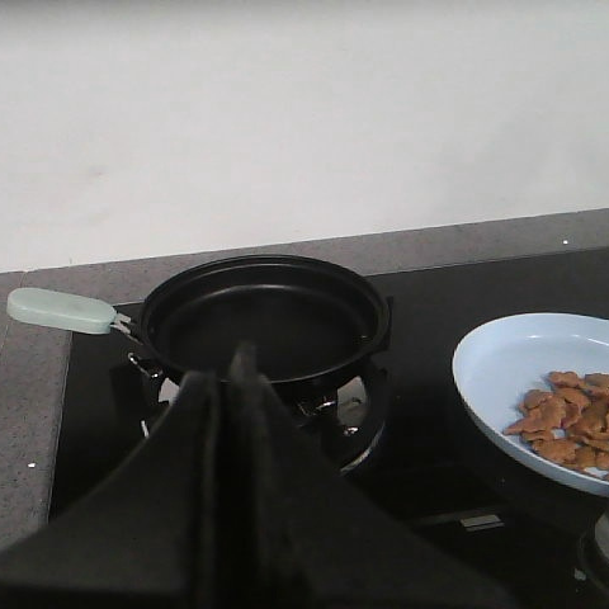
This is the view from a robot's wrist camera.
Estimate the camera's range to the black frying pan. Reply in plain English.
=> Around 450 millimeters.
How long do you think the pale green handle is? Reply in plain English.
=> That's around 64 millimeters.
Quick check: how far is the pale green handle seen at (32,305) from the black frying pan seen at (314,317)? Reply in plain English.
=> Close to 195 millimeters.
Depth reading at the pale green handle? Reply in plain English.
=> Roughly 378 millimeters from the viewpoint.
